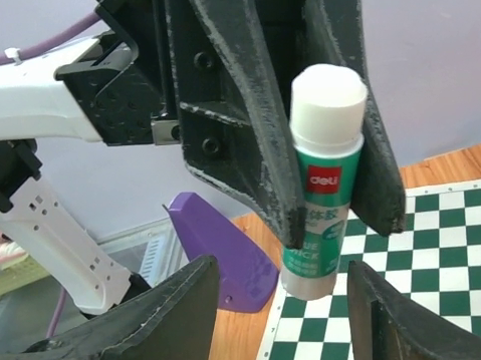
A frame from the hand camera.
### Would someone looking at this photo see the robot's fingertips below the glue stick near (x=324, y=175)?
yes

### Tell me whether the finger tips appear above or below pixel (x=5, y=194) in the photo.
below

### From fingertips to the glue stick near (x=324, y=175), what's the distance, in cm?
5.0

